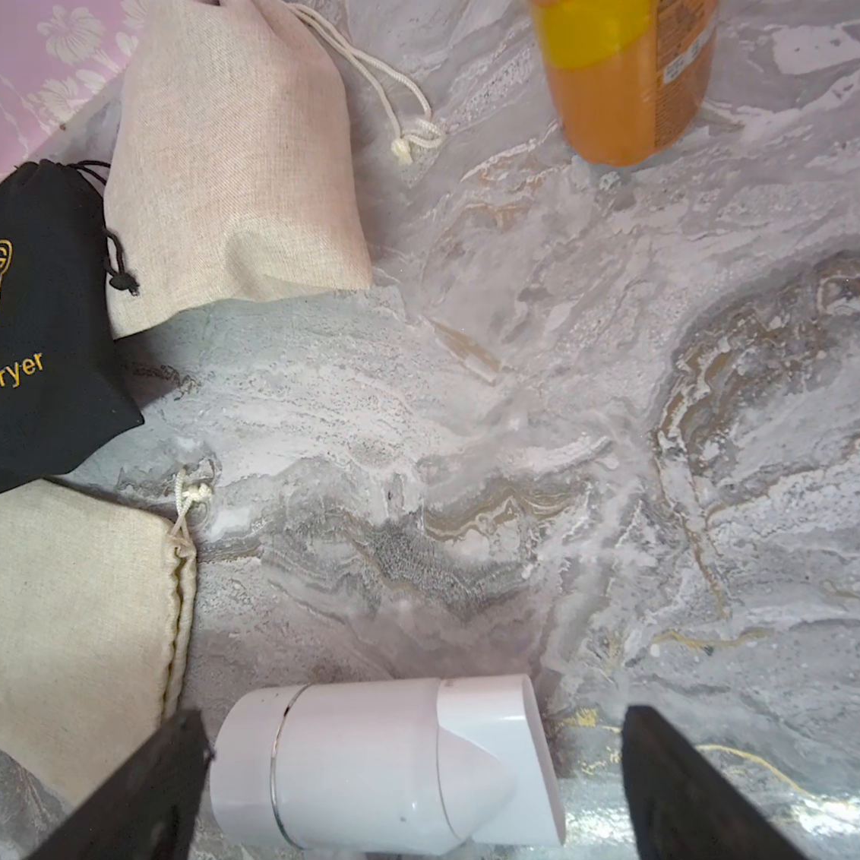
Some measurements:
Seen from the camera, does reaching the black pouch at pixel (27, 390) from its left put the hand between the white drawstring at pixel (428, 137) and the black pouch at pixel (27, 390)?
no

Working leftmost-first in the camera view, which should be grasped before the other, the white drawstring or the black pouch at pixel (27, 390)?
the black pouch

